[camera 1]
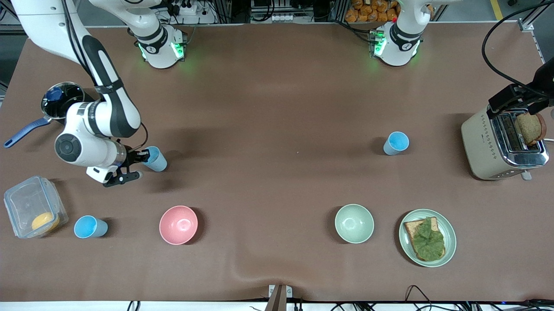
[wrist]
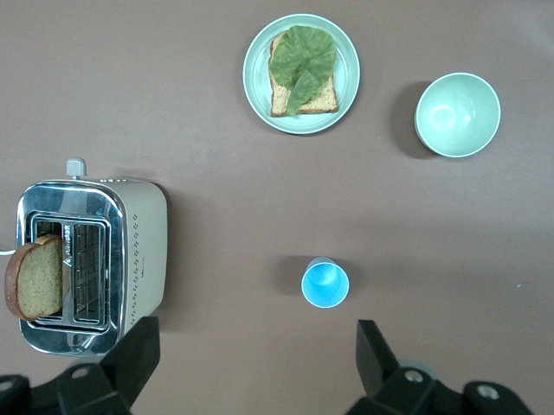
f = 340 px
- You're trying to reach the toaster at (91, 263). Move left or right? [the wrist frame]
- Left for the toaster at (91, 263).
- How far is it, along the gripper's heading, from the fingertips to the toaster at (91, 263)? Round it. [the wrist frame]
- It's 0.33 meters.
